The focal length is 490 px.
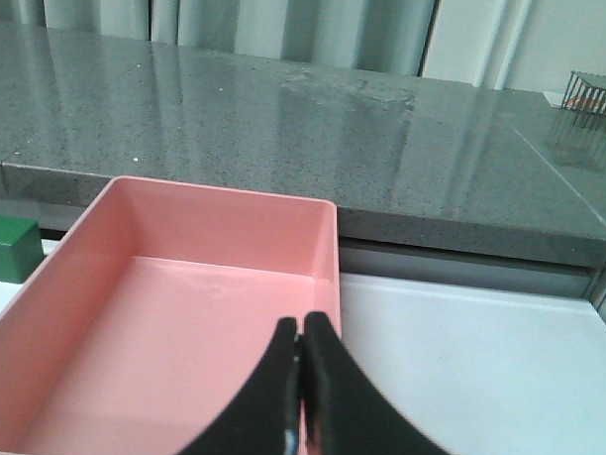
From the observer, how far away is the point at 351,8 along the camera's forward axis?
1057mm

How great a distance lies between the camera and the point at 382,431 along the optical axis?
69mm

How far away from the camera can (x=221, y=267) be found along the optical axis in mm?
575

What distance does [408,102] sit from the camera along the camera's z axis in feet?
3.125

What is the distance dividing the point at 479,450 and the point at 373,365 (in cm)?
11.5

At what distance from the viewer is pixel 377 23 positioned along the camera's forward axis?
108.0 centimetres

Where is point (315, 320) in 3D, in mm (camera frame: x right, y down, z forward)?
(3, 21, 110)

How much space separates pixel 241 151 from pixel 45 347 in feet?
1.129

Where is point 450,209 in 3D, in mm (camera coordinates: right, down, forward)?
(174, -21, 581)

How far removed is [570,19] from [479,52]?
0.653 ft

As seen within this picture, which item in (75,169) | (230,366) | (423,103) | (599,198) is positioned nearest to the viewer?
(230,366)

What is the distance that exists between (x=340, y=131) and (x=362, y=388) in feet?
2.316

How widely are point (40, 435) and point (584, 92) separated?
3.609 ft

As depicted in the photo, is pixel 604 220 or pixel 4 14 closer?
pixel 604 220

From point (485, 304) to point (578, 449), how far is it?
0.189 meters

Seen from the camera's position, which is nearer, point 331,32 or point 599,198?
point 599,198

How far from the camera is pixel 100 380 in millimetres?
419

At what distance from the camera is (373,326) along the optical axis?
530 mm

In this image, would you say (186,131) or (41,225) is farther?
(186,131)

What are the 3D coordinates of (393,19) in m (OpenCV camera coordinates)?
(0.201, -0.461, 1.081)

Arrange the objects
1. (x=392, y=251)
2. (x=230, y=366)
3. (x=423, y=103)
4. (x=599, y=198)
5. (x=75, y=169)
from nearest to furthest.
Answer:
(x=230, y=366)
(x=75, y=169)
(x=392, y=251)
(x=599, y=198)
(x=423, y=103)

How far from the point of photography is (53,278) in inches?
15.83

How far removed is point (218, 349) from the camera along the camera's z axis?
0.466m
